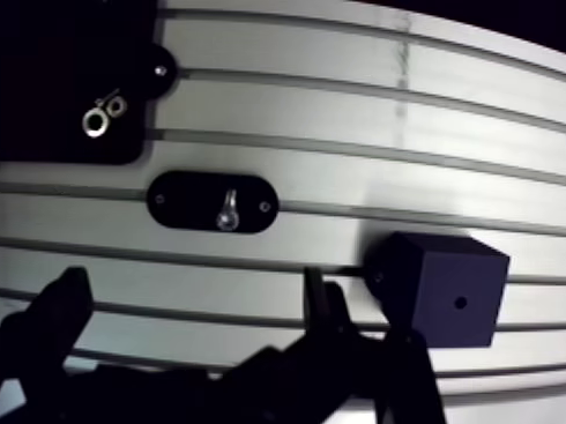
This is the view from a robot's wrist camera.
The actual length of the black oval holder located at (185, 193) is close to 10.5 cm.
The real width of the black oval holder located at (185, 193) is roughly 4.4 cm.
